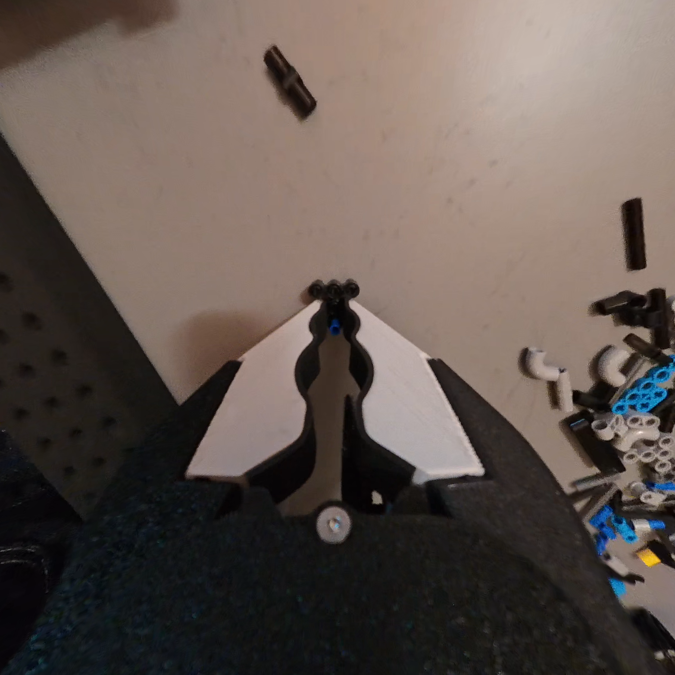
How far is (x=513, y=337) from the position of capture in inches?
6.07

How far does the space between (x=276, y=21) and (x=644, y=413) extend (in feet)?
0.814

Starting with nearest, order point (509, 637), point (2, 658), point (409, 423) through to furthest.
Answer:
point (509, 637)
point (409, 423)
point (2, 658)

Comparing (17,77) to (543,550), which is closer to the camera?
(543,550)

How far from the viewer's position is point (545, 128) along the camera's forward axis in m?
0.122

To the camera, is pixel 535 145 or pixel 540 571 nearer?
pixel 540 571

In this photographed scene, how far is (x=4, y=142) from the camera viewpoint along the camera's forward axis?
0.138m

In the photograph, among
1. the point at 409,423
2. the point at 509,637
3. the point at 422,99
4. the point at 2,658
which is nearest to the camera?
the point at 509,637

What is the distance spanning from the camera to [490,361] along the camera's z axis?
0.524 feet

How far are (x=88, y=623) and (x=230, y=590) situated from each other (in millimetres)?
19

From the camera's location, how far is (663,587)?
20.4cm

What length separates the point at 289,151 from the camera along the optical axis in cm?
13.2

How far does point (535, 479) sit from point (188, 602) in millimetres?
66

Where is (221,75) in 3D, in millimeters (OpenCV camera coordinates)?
(-49, -110, 124)

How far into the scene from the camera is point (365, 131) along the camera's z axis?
12.7 centimetres

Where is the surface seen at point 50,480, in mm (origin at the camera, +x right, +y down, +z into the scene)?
(-178, 88, 189)

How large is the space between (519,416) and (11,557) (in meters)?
0.287

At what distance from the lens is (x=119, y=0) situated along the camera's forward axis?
0.385ft

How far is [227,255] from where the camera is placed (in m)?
0.151

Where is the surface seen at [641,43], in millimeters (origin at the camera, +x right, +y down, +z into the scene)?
(113, -109, 110)

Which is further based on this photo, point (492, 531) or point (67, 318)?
point (67, 318)

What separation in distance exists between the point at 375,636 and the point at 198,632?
0.024m

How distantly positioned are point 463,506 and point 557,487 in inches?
0.81
